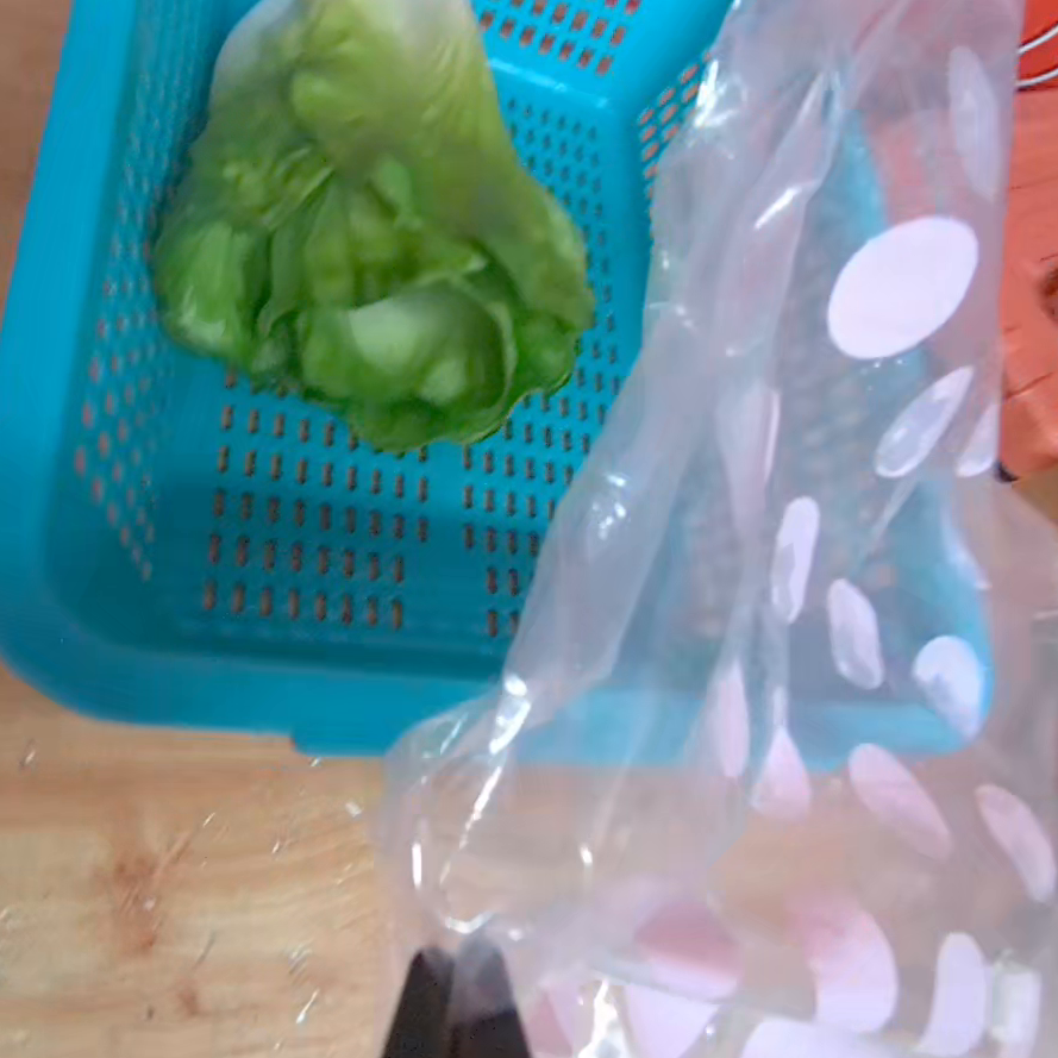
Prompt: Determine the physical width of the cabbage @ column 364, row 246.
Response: 117 mm.

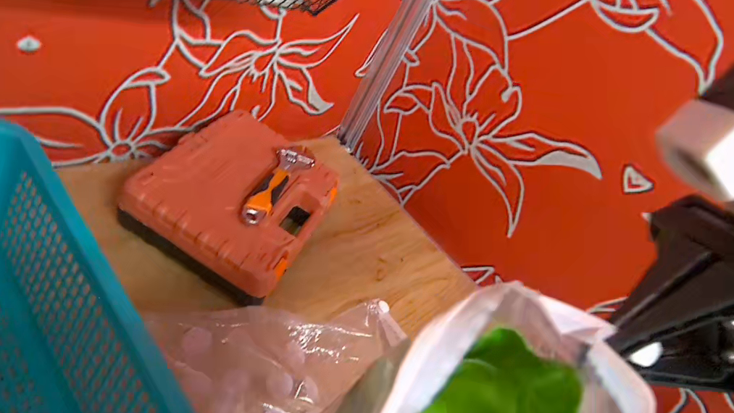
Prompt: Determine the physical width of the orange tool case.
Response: 192 mm.

